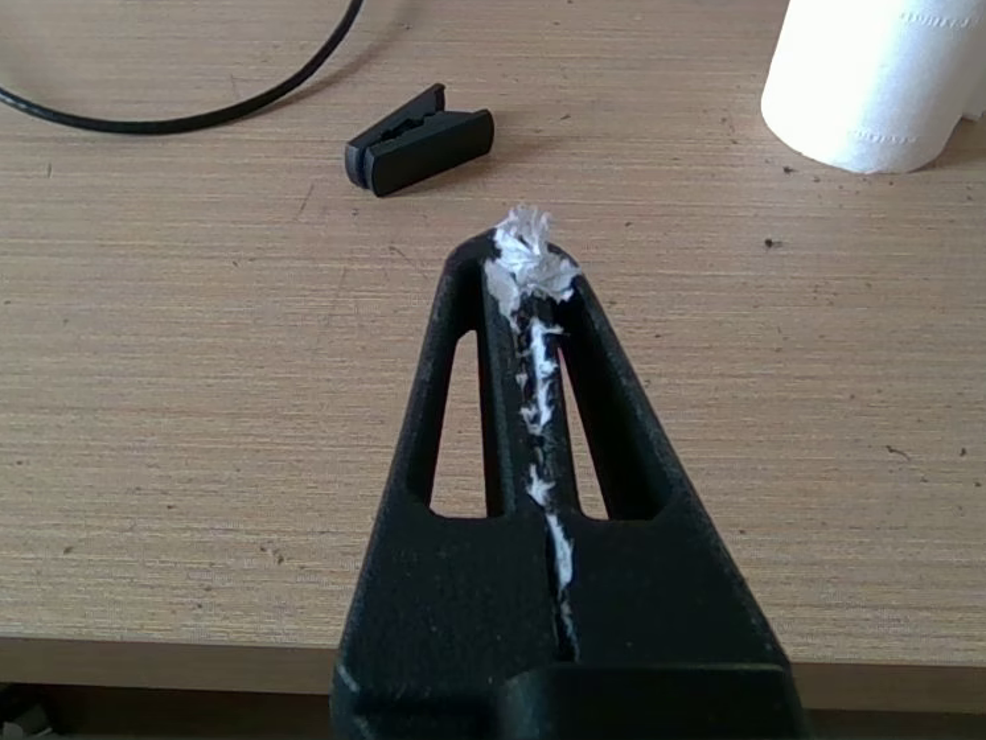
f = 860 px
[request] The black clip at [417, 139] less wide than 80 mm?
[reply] yes
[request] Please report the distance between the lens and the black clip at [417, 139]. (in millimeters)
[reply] Looks like 352 mm.
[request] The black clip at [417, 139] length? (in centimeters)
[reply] close to 6.4 cm
